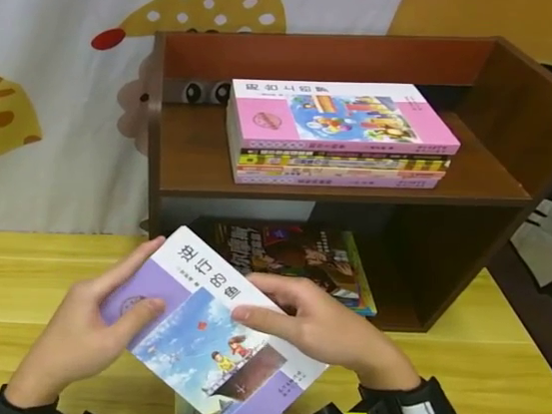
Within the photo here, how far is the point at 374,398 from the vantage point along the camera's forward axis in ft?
1.510

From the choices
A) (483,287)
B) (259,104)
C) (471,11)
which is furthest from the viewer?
(483,287)

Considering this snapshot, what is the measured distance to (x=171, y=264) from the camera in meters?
0.429

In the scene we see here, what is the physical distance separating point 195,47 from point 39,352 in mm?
407

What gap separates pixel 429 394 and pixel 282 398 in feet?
0.410

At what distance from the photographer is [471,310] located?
32.56 inches

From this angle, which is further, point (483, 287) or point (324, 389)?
point (483, 287)

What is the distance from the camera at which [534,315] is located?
2.704 ft

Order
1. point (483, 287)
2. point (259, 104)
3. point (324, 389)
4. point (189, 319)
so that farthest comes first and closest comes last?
1. point (483, 287)
2. point (324, 389)
3. point (259, 104)
4. point (189, 319)

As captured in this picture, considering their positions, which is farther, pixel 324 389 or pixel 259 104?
pixel 324 389

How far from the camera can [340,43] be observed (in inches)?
23.82

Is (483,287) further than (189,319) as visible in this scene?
Yes

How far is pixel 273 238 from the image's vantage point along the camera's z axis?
75.5cm

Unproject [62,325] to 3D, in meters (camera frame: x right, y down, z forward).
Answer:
(-0.184, 0.117, 0.382)

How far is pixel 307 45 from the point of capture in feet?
1.954

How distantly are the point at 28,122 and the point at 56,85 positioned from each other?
0.253ft

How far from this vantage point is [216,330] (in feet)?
1.473

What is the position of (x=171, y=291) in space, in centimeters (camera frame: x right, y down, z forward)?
(-9.7, 8.9, 43.5)

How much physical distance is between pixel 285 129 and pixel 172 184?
13.2 cm

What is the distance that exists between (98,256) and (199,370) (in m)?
0.372

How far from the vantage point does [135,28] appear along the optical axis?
529 mm

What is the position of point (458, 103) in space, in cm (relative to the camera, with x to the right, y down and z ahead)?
(23.2, -15.2, 70.1)

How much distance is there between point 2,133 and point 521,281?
813 millimetres
